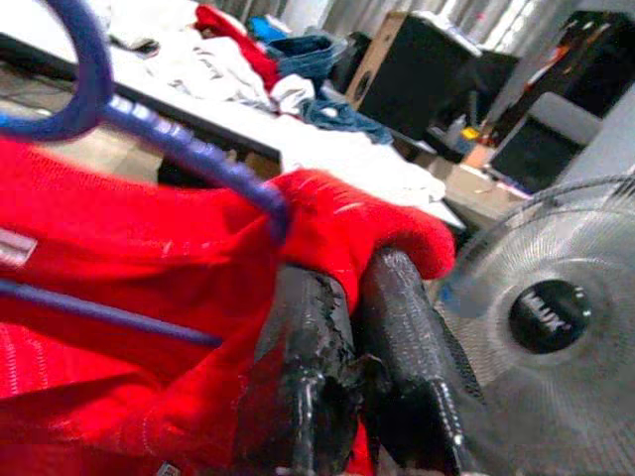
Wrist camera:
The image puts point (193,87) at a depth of 652 millimetres.
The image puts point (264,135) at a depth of 672 millimetres.
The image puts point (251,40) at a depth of 771 millimetres.
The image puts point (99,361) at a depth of 135 millimetres.
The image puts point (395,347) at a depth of 61 millimetres.
